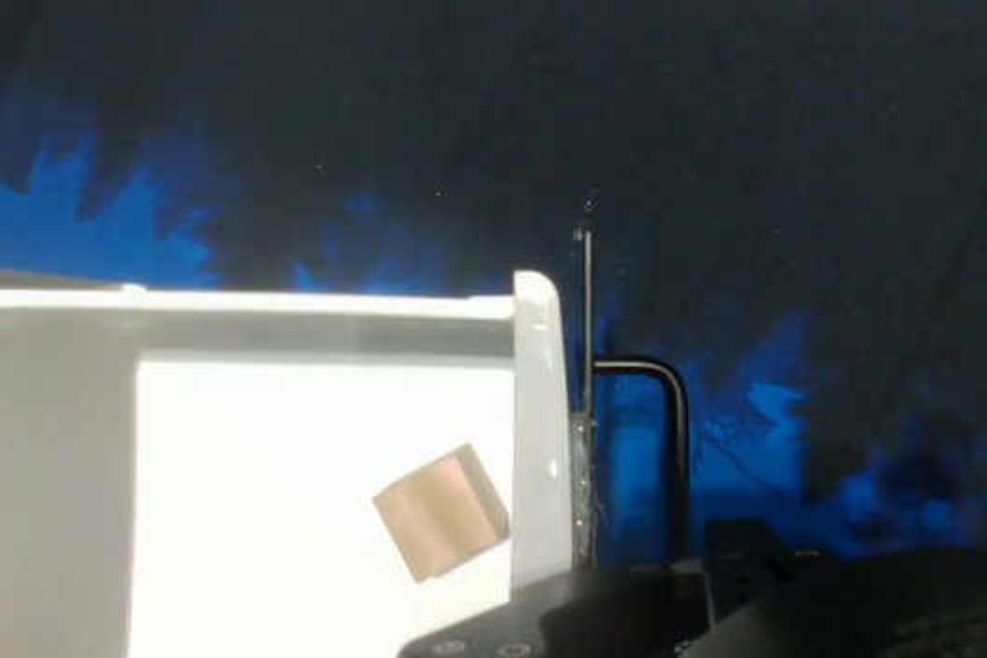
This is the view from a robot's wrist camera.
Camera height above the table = 0.394 m
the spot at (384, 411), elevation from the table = 0.102 m
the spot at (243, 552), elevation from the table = 0.102 m
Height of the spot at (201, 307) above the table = 0.186 m
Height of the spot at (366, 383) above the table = 0.102 m
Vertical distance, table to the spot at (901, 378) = 0.000 m
